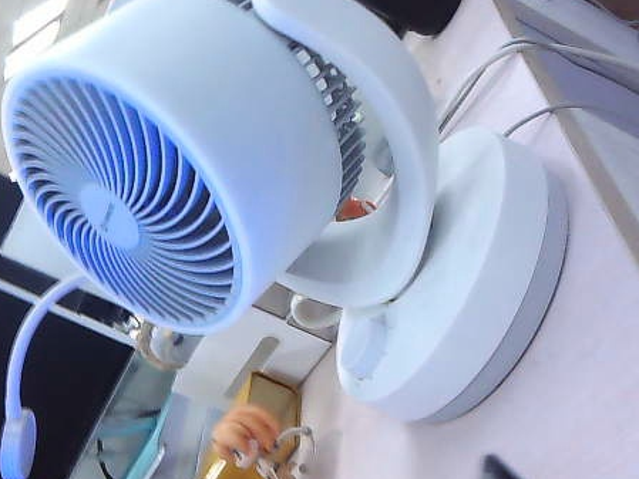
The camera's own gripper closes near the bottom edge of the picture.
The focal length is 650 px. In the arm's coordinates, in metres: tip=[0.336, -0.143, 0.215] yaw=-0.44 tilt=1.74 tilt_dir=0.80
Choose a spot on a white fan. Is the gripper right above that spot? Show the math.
White fan: at (224, 157)
Where the gripper would land: below the picture
Offset right in the picture ~ 0.015 m
Offset up in the picture ~ 0.234 m
Picture right, in the arm's axes = (cos(yaw), sin(yaw)) = (cos(-0.44), sin(-0.44)) = (0.905, -0.426)
Picture up, in the arm's axes = (-sin(yaw), cos(yaw)) = (0.426, 0.905)
Move = offset right * picture right + offset up * picture up = 0.015 * (0.905, -0.426) + 0.234 * (0.426, 0.905) = (0.113, 0.205) m
New position = tip + move = (0.336, -0.143) + (0.113, 0.205) = (0.449, 0.062) m
Length of the move = sqrt(0.113**2 + 0.205**2) = 0.234 m
Lined up (within 0.02 m)? 0.234 >= 0.02, so no
